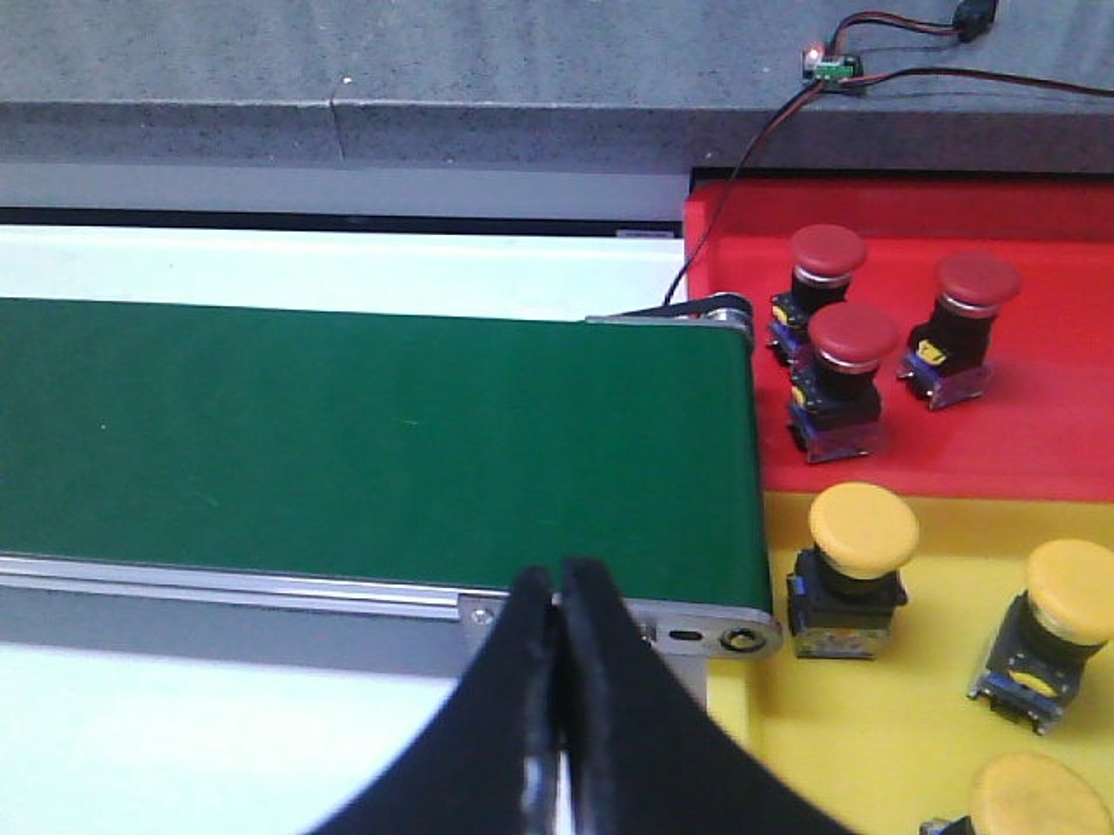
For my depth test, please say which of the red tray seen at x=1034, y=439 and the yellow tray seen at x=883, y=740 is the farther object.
The red tray sits farther back.
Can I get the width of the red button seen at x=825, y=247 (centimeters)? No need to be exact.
3 cm
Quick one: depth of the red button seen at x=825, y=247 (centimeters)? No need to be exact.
Roughly 42 cm from the viewpoint.
